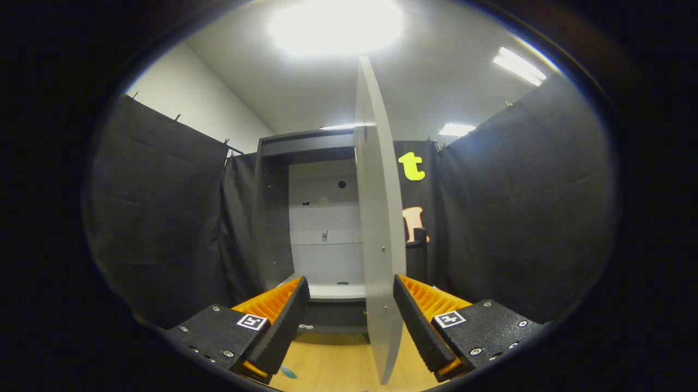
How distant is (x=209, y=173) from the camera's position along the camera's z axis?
1.078 metres

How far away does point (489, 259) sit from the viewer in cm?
76.4

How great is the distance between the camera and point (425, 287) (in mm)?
109

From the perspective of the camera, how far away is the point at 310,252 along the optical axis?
76.2 centimetres

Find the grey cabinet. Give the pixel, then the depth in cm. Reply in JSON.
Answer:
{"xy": [270, 217], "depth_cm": 60.6}

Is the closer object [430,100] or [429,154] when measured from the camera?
[429,154]

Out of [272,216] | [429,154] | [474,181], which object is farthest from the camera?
[429,154]

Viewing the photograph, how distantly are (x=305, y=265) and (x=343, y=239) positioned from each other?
230 millimetres

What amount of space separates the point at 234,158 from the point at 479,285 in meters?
2.213

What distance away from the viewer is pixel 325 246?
0.766 metres

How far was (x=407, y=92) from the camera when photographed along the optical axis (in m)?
1.979

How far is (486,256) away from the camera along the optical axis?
0.792 metres

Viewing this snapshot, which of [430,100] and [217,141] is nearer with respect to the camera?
[217,141]

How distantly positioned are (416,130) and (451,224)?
2.411 meters

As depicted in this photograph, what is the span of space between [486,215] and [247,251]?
155.8 cm

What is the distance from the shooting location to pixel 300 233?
2.561 ft

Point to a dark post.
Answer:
(419, 256)

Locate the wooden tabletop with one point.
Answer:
[338,359]

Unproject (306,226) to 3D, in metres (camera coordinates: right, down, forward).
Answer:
(-0.216, 0.121, 0.787)

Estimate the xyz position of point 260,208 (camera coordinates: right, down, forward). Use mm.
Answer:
(-311, 20, 543)
